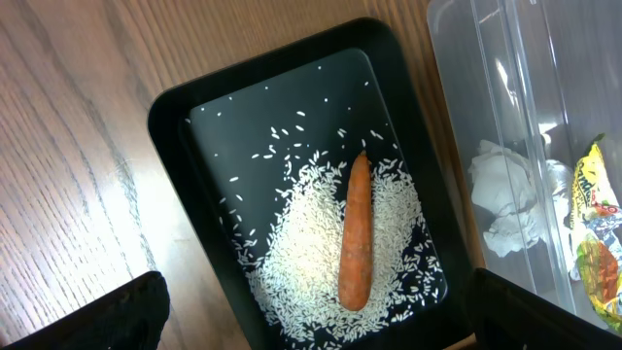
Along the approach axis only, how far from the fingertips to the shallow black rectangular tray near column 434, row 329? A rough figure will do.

0.13m.

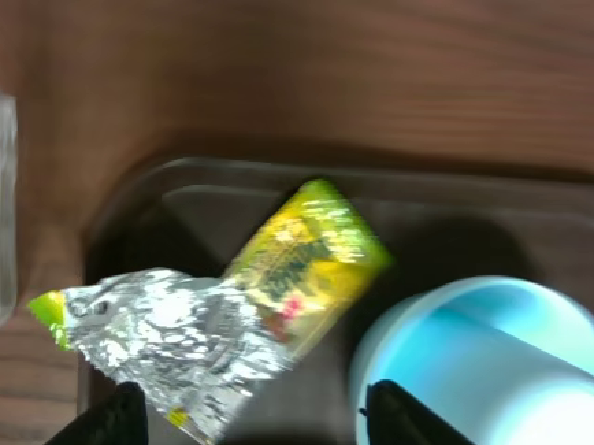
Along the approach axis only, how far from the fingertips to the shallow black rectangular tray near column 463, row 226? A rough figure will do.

0.14m.

